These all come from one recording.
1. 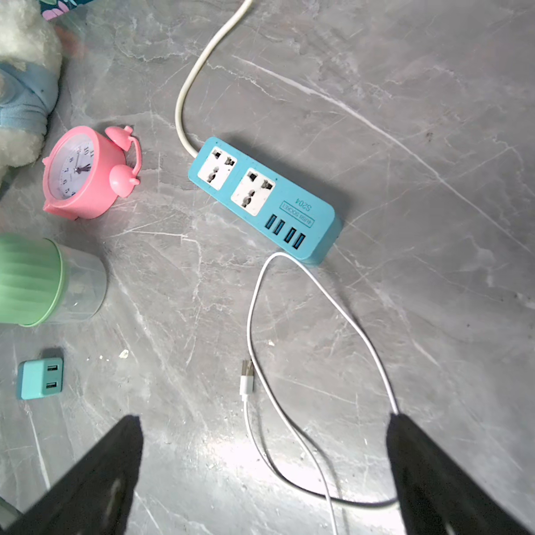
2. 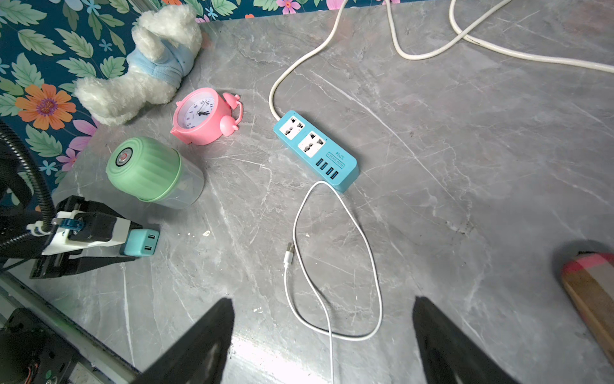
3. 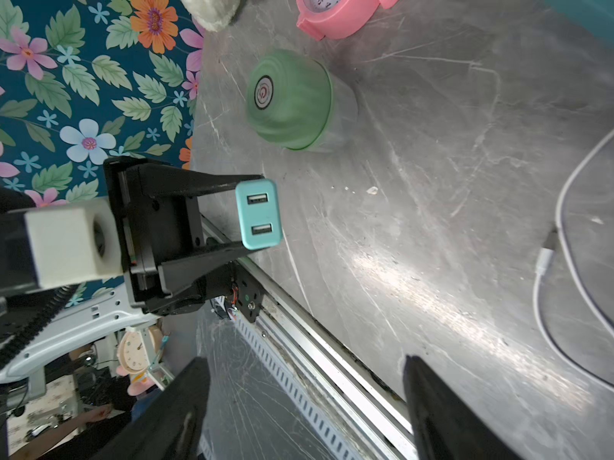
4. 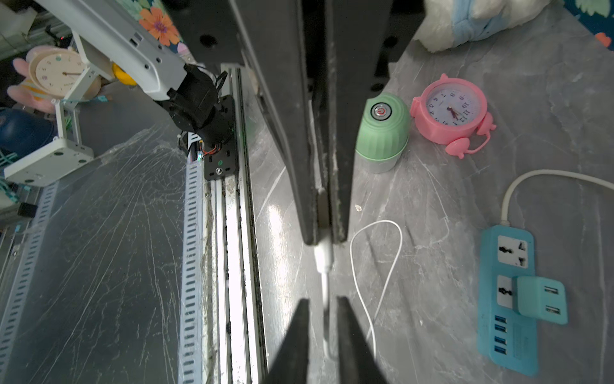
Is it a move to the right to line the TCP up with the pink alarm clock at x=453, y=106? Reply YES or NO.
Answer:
YES
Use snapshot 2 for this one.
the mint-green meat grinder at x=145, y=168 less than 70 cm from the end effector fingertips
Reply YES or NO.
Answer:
YES
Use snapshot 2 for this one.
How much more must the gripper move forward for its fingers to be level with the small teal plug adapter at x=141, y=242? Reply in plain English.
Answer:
The forward offset of the small teal plug adapter at x=141, y=242 from the gripper's fingertips along the gripper's pointing direction is 21.7 cm.
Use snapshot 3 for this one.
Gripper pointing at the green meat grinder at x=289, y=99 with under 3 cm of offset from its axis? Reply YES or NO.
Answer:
NO
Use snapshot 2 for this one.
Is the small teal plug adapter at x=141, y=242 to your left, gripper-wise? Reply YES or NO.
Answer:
YES
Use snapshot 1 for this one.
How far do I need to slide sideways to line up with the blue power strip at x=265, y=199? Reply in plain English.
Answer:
In the left-right direction, the blue power strip at x=265, y=199 is displaced from the claw by 0.7 cm to the right.
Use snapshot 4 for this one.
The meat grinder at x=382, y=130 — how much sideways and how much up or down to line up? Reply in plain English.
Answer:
For a straight-on approach to the meat grinder at x=382, y=130, shift the end effector 8.7 cm to the right and 2.1 cm up.
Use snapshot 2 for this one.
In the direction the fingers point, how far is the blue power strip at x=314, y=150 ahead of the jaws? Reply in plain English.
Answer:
Only counting the approach direction, the blue power strip at x=314, y=150 is forward of the fingertip plane by 25.3 cm.
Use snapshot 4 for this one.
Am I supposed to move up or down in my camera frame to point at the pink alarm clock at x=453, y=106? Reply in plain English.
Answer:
To aim directly at the pink alarm clock at x=453, y=106, the end effector must shift, in its own camera frame, up.
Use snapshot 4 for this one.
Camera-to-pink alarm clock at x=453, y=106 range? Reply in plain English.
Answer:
Looking through the camera, the pink alarm clock at x=453, y=106 is about 37.3 cm away.
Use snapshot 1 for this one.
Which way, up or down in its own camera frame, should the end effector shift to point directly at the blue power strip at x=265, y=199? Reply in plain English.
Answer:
To aim directly at the blue power strip at x=265, y=199, the end effector must shift, in its own camera frame, up.
